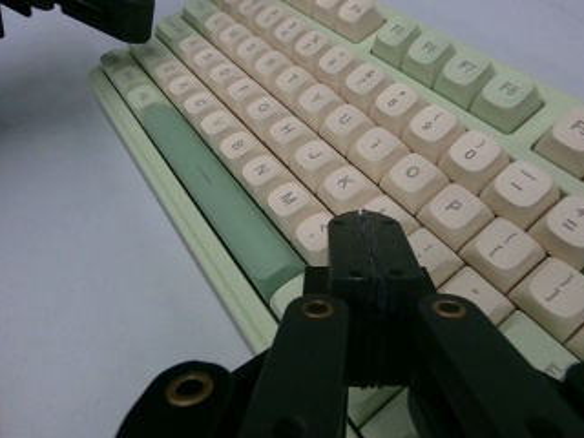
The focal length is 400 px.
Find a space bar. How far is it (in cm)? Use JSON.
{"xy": [269, 260], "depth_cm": 13.2}
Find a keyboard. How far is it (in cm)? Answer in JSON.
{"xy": [302, 110], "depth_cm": 16.7}
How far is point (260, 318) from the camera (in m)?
0.13
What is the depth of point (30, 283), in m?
0.18
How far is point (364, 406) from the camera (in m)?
0.09
